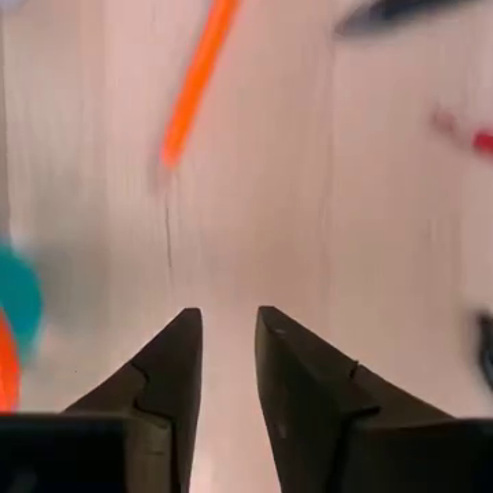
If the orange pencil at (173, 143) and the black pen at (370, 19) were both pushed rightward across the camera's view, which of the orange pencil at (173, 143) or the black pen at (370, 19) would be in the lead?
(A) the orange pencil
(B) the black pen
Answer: B
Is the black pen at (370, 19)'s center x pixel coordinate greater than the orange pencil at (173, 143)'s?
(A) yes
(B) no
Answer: A
